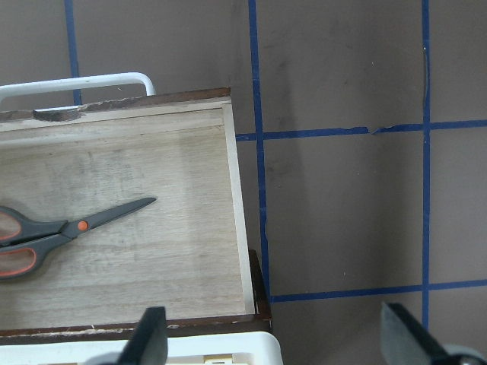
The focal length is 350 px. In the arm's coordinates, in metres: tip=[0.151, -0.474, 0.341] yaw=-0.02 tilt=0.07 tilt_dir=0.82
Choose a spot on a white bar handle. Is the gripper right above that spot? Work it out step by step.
White bar handle: at (129, 77)
Where the gripper would land: (245, 212)
Offset right in the image ≈ -0.114 m
Offset up in the image ≈ 0.155 m
Image right, in the arm's axes = (cos(yaw), sin(yaw)) = (cos(-0.02), sin(-0.02)) = (1.000, -0.020)
Image up, in the arm's axes = (-sin(yaw), cos(yaw)) = (0.020, 1.000)
Move = offset right × image right + offset up × image up = -0.114 × (1.000, -0.020) + 0.155 × (0.020, 1.000) = (-0.111, 0.157) m
Goal = tip + move = (0.151, -0.474) + (-0.111, 0.157) = (0.040, -0.317) m
Distance to move = √((-0.111)² + 0.157²) = 0.192 m
Lined up (within 0.02 m)? 0.192 ≥ 0.02, so no
